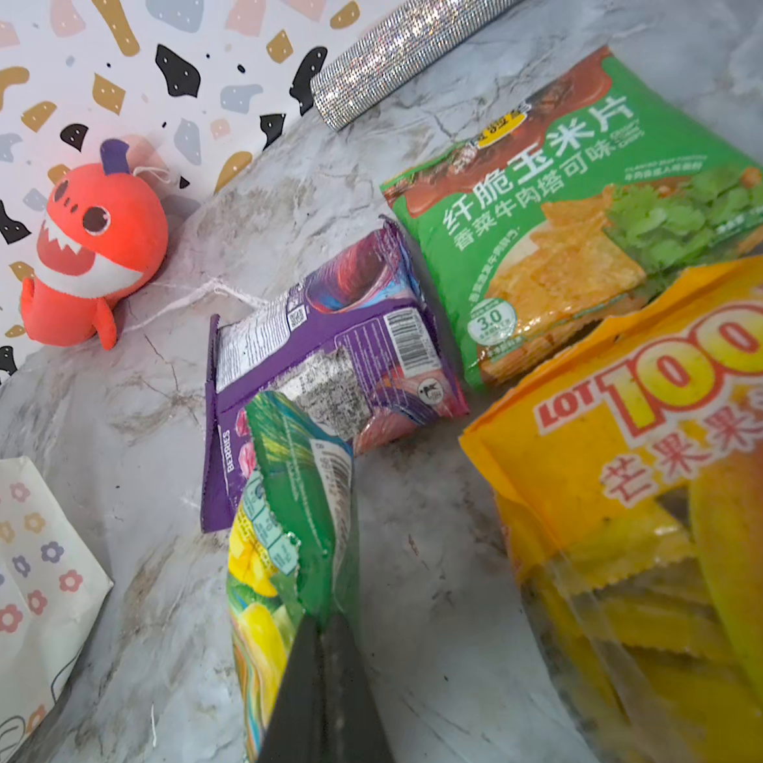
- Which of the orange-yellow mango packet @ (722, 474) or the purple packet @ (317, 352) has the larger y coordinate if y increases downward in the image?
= the orange-yellow mango packet
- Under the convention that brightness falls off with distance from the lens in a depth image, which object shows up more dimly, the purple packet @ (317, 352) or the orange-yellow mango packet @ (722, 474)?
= the purple packet
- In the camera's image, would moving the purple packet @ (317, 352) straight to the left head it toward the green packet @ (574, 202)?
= no
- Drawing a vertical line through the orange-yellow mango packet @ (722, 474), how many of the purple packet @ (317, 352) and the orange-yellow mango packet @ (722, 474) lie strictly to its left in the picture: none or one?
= one
